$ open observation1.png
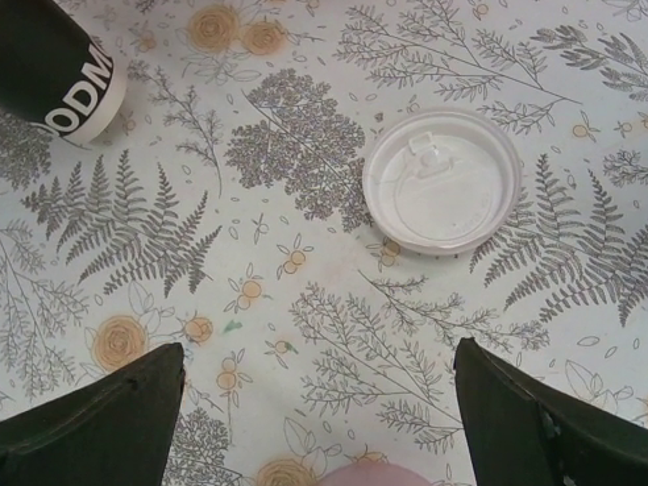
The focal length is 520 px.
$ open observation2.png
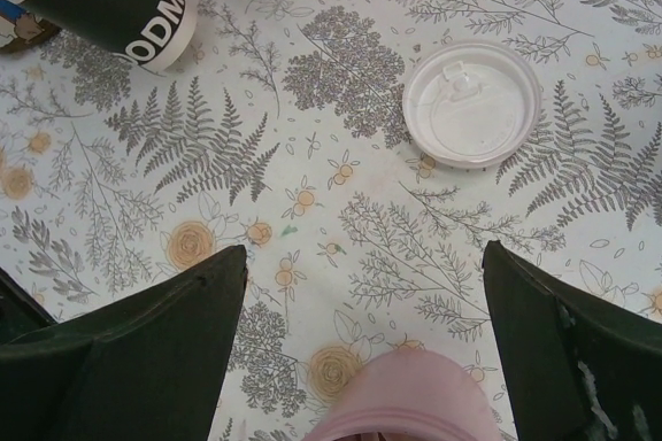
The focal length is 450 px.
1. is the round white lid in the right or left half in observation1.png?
right
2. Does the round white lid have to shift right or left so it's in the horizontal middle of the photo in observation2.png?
left
